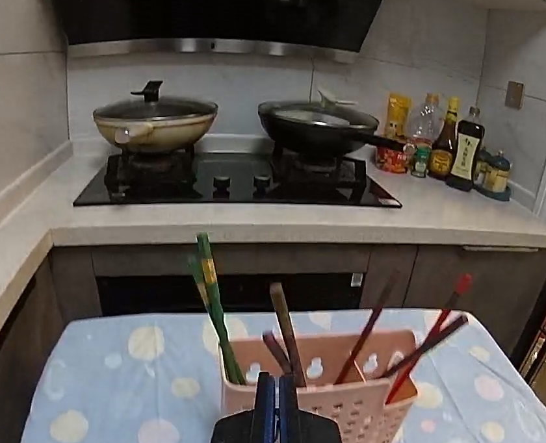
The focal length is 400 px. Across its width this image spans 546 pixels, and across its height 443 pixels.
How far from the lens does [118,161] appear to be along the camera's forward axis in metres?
0.930

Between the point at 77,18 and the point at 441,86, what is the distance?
48.11 inches

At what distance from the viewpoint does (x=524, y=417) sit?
418 millimetres

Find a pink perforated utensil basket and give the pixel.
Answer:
(342, 377)

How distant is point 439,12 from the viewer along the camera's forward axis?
121.0 centimetres

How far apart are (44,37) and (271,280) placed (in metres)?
0.887

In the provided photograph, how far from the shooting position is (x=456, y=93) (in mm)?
1340

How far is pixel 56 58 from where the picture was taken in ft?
3.251

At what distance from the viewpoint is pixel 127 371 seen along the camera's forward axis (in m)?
0.456

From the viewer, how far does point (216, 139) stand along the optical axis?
1.263 m

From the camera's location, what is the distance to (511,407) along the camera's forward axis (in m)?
0.437

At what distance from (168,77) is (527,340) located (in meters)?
1.443

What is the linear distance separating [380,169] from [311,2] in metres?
0.567

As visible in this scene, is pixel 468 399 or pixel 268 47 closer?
pixel 468 399

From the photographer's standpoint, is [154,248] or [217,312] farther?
[154,248]

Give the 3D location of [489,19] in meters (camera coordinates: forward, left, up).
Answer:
(1.224, -0.804, 0.804)

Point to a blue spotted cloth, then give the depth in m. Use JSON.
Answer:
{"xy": [119, 395], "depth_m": 0.419}

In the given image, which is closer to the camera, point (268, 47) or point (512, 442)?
point (512, 442)

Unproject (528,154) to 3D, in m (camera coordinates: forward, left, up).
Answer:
(1.092, -0.817, 0.246)
